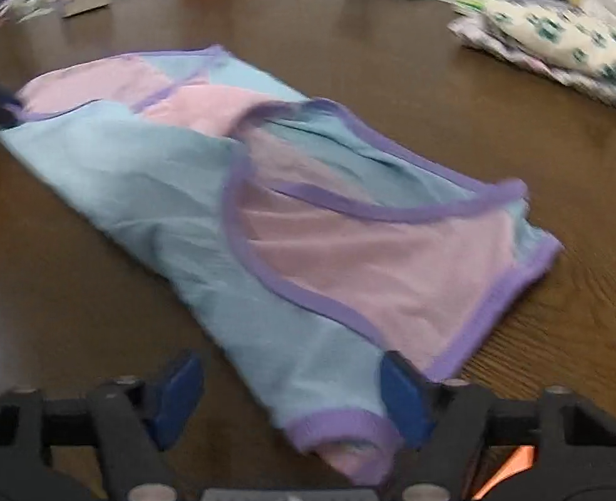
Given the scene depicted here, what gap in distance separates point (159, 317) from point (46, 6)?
3.066 feet

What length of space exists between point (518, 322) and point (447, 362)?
53 mm

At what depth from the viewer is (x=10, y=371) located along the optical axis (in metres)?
0.177

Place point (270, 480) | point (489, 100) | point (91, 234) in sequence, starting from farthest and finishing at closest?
point (489, 100), point (91, 234), point (270, 480)

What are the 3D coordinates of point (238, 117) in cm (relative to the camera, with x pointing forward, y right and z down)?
(31.3, -4.8, -9.2)

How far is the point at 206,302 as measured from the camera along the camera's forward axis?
0.196 metres

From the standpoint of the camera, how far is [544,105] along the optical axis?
355 millimetres

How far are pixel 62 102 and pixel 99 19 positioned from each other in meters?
0.353

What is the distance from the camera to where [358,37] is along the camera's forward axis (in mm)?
471

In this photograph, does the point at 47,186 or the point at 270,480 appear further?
the point at 47,186

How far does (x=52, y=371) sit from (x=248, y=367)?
0.294ft

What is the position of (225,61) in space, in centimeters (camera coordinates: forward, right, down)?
(42.0, -7.8, -18.2)

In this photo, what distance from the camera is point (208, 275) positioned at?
0.205 metres

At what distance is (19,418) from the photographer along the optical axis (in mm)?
74

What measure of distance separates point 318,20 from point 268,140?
30.8 cm

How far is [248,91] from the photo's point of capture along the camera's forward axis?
345 millimetres

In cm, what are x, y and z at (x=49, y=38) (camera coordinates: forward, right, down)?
(58.6, -39.4, -32.8)

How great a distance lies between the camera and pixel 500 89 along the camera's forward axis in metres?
0.374

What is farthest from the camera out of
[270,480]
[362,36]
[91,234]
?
[362,36]

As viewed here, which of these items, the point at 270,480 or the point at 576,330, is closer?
the point at 270,480

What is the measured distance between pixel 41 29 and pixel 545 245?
0.816m

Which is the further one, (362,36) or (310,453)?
(362,36)

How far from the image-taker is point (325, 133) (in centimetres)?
30.1
